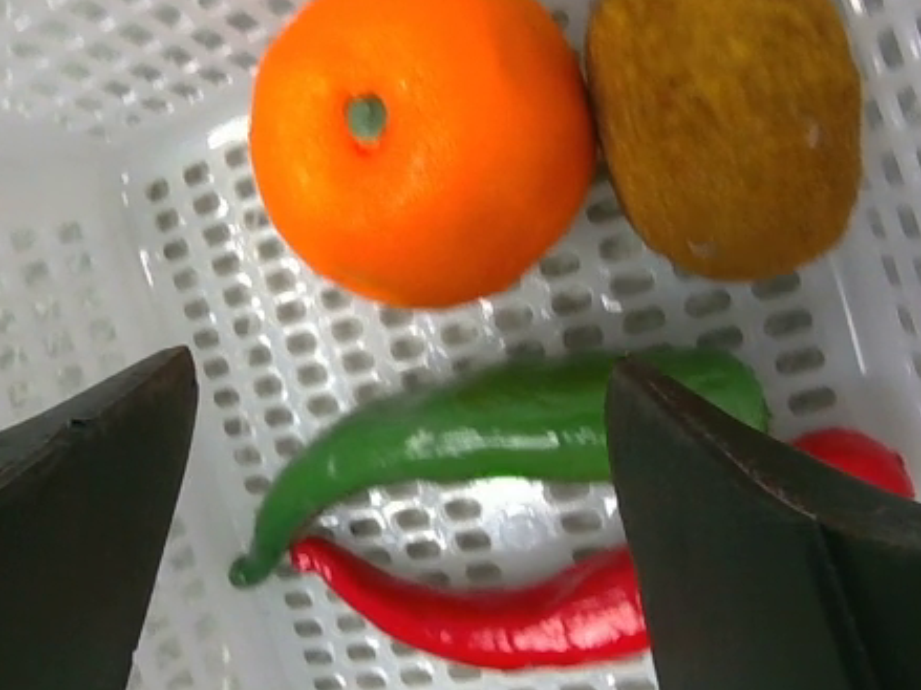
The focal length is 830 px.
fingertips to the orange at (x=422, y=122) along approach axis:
4 centimeters
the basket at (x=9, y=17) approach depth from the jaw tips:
7 centimeters
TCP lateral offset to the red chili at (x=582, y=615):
4 centimeters to the right
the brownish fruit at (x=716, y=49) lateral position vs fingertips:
6 centimeters to the right
